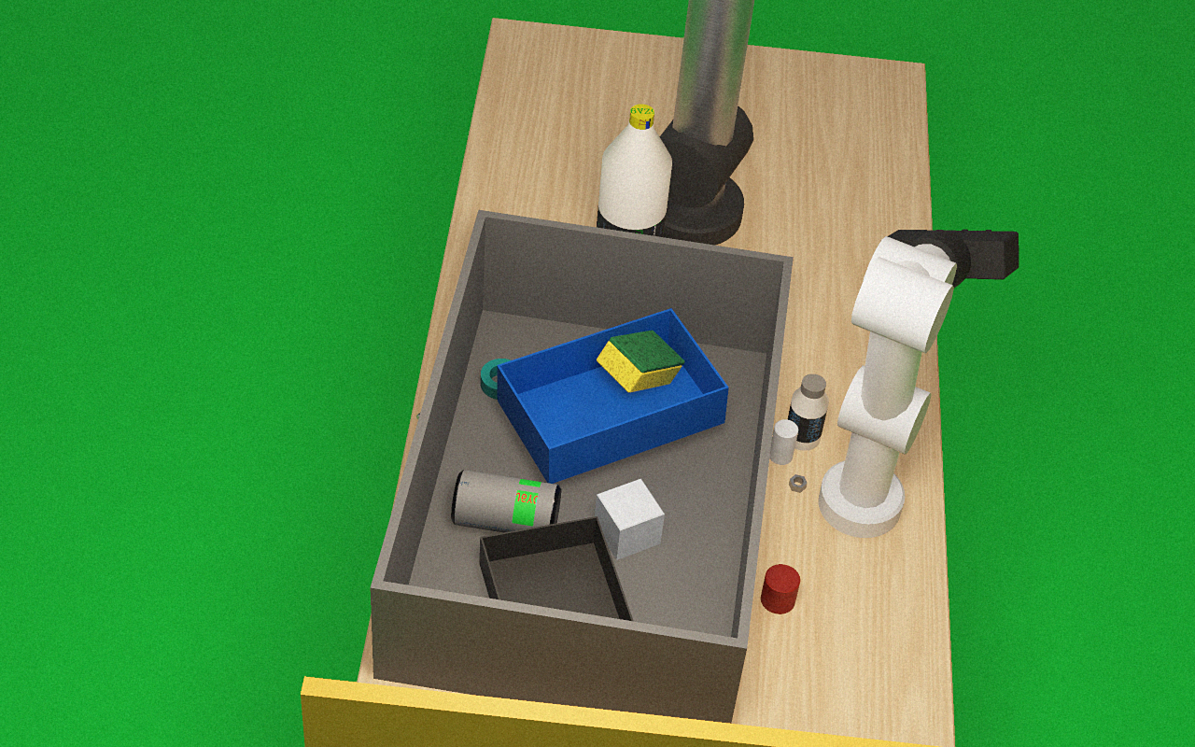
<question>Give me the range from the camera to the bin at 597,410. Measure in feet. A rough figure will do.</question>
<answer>8</answer>
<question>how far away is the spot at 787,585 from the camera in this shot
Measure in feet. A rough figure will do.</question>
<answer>7</answer>
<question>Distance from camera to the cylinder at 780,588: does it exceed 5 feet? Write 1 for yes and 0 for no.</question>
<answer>1</answer>
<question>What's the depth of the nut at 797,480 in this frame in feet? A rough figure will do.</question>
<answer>8</answer>
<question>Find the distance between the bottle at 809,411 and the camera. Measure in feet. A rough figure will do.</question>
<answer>8</answer>
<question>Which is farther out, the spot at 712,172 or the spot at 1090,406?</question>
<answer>spot at 1090,406</answer>
